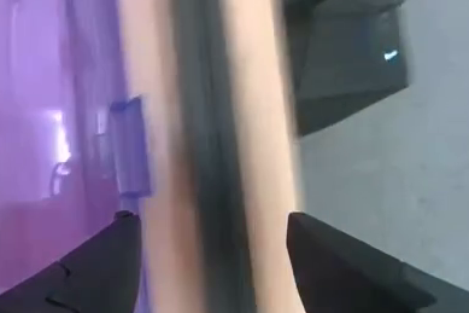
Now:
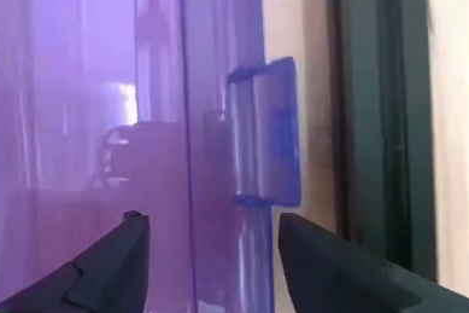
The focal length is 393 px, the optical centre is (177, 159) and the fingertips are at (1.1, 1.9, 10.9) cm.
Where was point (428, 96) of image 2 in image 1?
[233, 117]
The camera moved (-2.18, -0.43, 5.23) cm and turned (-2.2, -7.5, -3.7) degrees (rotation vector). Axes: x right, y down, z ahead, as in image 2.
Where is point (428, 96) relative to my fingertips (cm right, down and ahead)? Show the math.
Match in image 1: (233, 117)
Lens distortion: small
Without the rotation = (233, 117) rotated by (2.2, 7.5, 3.7) degrees = (290, 106)
Shift in x = 290 − 428 = -138 px
Pixels from centre = 290 − 177 = 113 px
Depth = (focal length × move right − pixels from centre × move ahead) / shift = (393 × (-2.18) − 113 × 5.23) / (-138) = (-856.74 − 590.99) / (-138) = -1447.73 / (-138) = 10.5 cm
Right of the camera = (x − centre x) × depth / focal length = (428 − 177) × 10.5 / 393 = 6.7 cm
Down from the camera = (y − centre y) × depth / focal length = (96 − 159) × 10.5 / 393 = -1.7 cm
From the fingertips = (right, down, depth) − fingertips = (6.7, -1.7, 10.5) − (1.1, 1.9, 10.9) = (5.6, -3.6, -0.4) cm
Is that point where the fingertips would close? no
